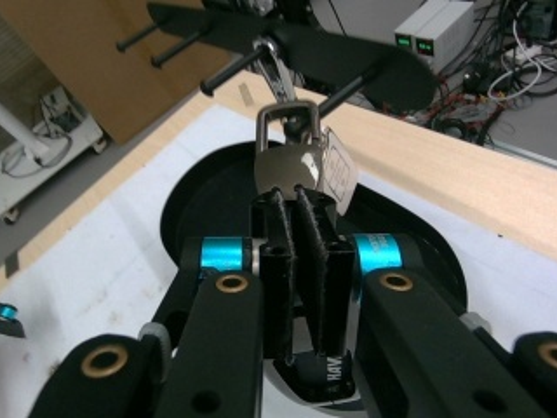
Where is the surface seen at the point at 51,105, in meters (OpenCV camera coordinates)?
(-1.241, -0.566, 1.968)

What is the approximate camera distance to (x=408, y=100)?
0.138 meters

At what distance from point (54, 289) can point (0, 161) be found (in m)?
2.122

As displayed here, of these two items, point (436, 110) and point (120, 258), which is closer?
point (120, 258)

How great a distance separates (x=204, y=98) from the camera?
581 mm

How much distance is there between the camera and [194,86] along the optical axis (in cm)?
186.1

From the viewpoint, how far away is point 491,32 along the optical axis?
1271 mm

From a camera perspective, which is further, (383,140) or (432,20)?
(432,20)

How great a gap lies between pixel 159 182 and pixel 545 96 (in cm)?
116.3

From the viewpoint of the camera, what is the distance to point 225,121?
489 millimetres

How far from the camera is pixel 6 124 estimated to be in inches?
69.93

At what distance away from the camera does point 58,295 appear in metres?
0.406

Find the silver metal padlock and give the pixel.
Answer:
[291,169]

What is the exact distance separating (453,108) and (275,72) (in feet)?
3.782

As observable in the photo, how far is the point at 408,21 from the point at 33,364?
1.430 meters

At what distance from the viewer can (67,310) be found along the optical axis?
387 mm

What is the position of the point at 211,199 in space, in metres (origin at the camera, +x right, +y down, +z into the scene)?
(-0.073, -0.010, 0.406)

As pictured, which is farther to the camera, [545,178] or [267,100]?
[267,100]
